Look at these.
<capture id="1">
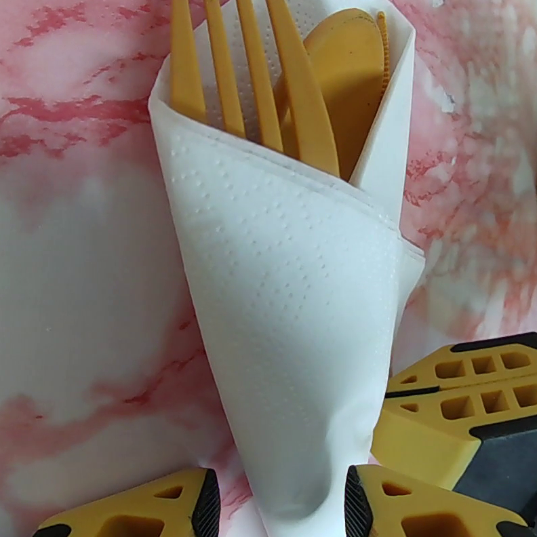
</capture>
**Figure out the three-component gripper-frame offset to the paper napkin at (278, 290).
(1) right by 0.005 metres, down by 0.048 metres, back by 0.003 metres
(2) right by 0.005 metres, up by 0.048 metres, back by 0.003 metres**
(2) right by 0.005 metres, up by 0.048 metres, back by 0.003 metres

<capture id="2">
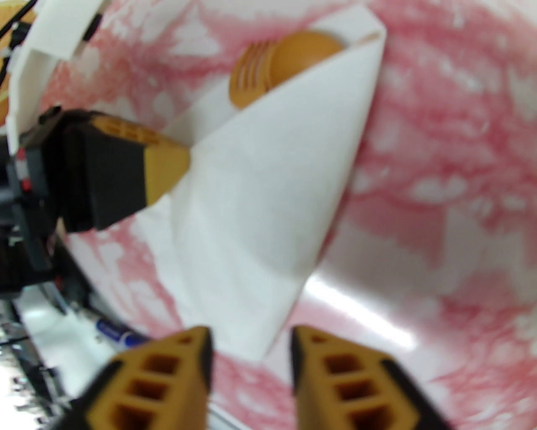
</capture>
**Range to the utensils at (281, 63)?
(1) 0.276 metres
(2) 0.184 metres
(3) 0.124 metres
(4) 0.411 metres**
(3) 0.124 metres

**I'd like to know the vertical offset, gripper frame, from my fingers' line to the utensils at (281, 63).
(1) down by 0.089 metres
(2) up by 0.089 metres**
(2) up by 0.089 metres

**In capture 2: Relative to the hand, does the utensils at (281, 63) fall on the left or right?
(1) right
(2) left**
(1) right

